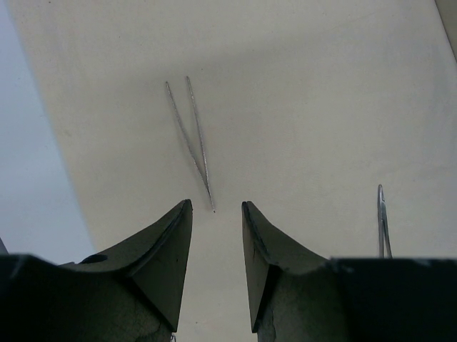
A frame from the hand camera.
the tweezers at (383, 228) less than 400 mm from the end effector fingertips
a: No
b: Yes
b: Yes
